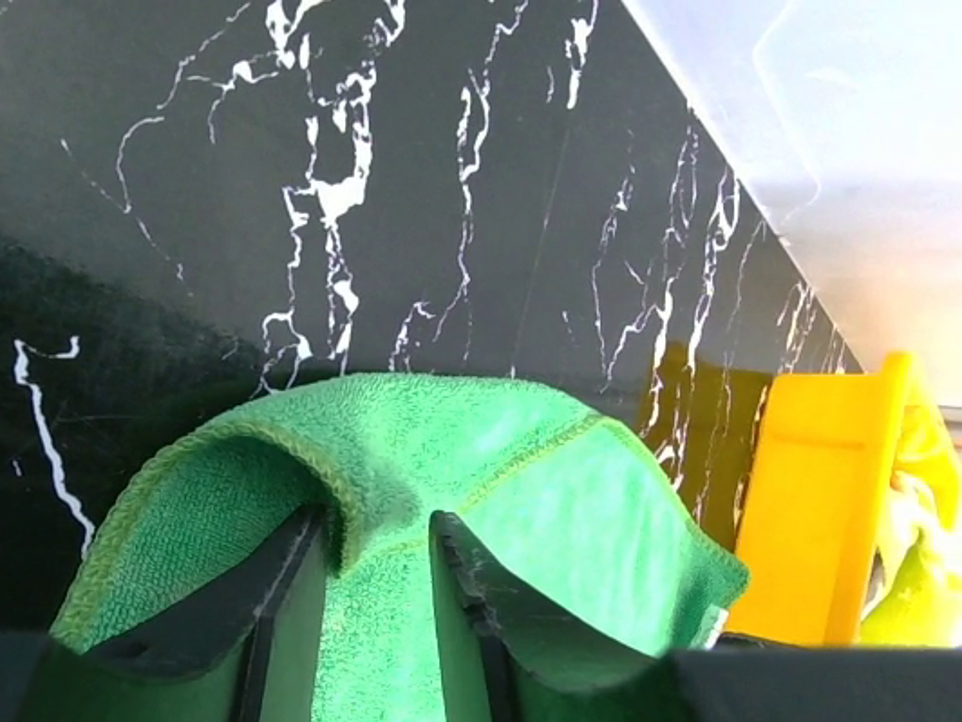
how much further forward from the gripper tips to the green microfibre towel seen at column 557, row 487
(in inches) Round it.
Close to 2 in.
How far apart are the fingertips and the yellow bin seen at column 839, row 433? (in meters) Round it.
My estimate: 0.30 m.
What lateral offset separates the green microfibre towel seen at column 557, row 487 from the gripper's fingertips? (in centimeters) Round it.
Estimate: 6 cm right.
